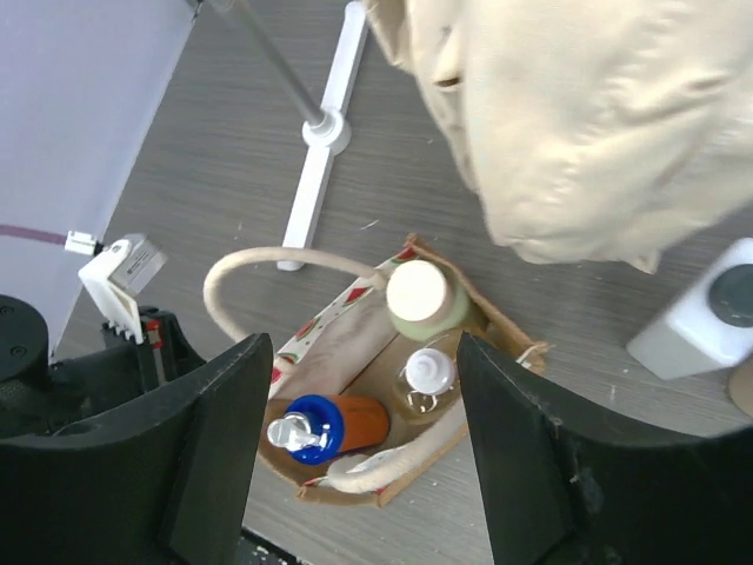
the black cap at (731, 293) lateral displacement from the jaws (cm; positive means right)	20.8
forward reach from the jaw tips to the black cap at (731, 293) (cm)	8.3
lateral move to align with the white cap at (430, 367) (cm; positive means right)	4.1
